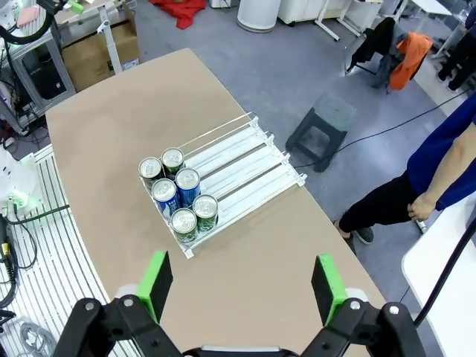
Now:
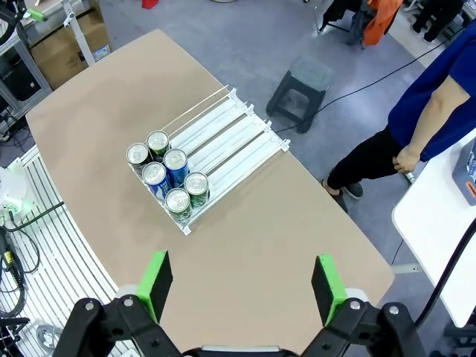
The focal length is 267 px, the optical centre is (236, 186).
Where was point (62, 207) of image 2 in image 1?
[67, 210]
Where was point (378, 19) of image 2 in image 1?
[405, 64]
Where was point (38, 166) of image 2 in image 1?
[50, 166]
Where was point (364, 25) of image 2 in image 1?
[391, 69]
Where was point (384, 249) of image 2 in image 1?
[387, 296]
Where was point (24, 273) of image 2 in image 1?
[19, 268]
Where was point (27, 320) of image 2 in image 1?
[13, 314]
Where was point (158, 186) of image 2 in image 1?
[166, 203]
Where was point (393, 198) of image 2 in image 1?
[403, 247]
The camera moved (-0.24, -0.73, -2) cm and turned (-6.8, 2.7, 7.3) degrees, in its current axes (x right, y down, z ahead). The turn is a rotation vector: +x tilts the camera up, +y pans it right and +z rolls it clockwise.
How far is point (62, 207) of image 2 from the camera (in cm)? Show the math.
In image 1: (67, 210)
Lens distortion: too large to triangulate
Depth by eye ≈ 75.1 cm
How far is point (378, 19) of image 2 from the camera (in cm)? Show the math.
In image 1: (405, 64)
Lens distortion: too large to triangulate
Depth by eye ≈ 167.7 cm
